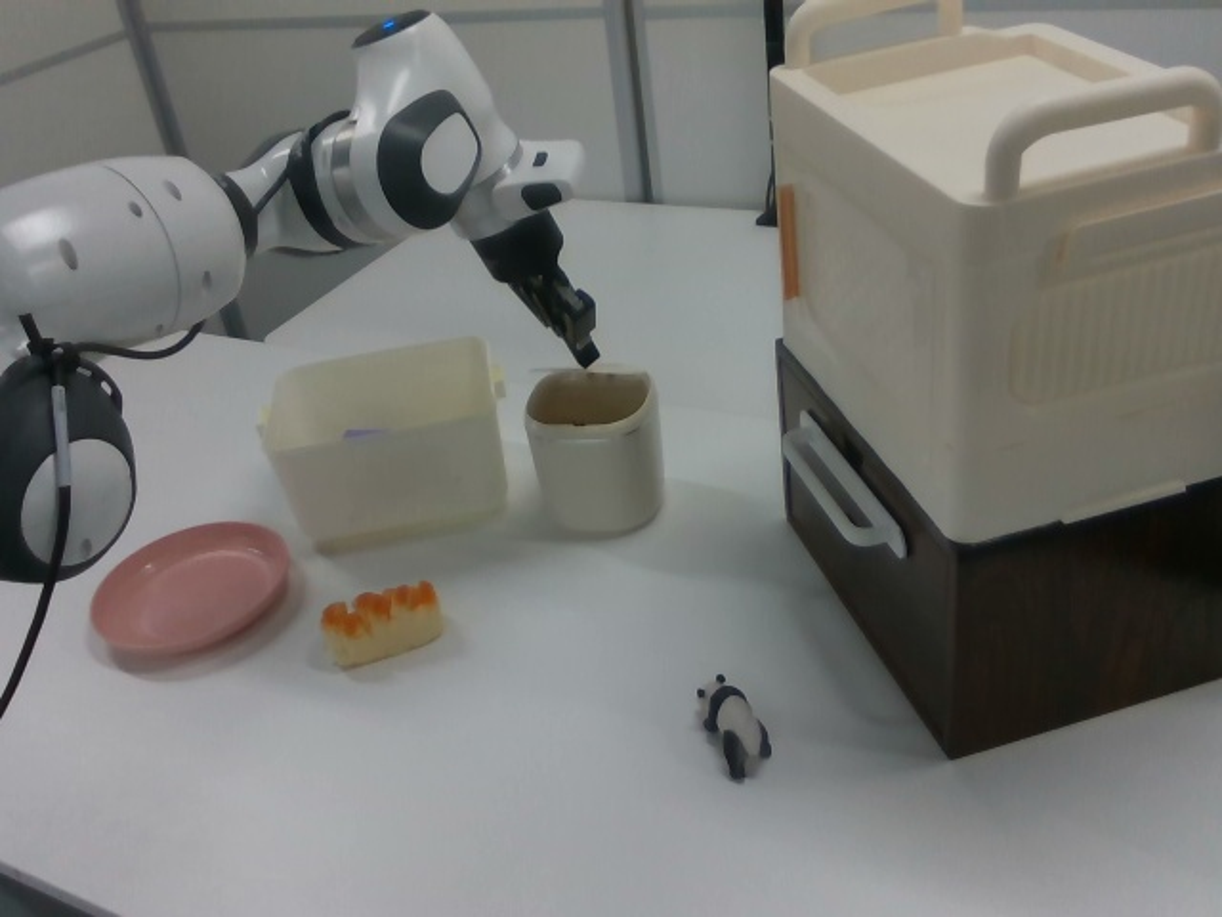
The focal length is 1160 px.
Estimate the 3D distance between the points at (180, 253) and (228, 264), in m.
0.039
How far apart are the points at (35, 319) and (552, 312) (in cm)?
51.8
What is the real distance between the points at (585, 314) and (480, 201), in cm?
14.2
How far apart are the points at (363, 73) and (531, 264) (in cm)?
21.4
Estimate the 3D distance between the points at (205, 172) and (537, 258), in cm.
35.2
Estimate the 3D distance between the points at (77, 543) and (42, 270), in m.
0.147
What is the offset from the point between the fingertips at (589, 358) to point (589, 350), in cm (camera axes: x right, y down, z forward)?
0.0, -0.5, -2.1
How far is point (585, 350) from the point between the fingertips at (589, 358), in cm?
2.5
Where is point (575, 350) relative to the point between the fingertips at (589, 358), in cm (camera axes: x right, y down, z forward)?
-1.2, -0.5, -2.1
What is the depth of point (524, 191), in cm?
95.9
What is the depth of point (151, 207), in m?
0.668
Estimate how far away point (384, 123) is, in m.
0.856
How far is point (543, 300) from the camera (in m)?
1.051
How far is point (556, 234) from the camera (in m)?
1.024
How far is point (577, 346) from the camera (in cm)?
110.1
